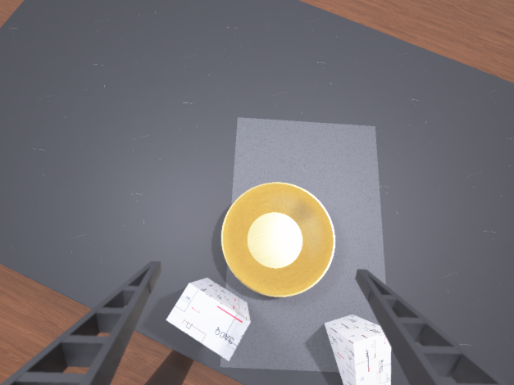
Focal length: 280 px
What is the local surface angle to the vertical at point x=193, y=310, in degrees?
90
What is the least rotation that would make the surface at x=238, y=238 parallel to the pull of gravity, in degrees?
44
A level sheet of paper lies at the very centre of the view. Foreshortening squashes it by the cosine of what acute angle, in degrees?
15
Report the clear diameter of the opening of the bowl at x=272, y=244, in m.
0.163
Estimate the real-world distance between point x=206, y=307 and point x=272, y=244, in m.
0.194
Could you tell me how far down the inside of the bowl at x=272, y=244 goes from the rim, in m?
0.045
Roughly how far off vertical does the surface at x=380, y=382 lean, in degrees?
53
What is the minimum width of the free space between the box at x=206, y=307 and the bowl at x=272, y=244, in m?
0.022
